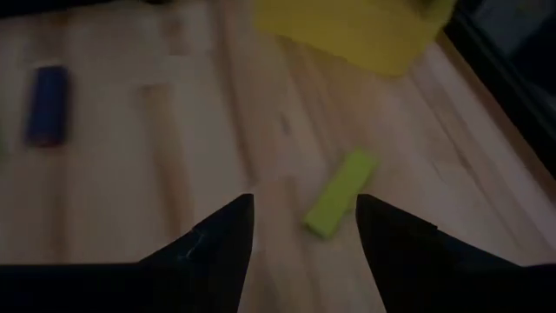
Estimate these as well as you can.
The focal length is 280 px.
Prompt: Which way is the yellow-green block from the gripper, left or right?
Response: right

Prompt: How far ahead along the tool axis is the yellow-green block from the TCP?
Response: 9.5 cm or so.

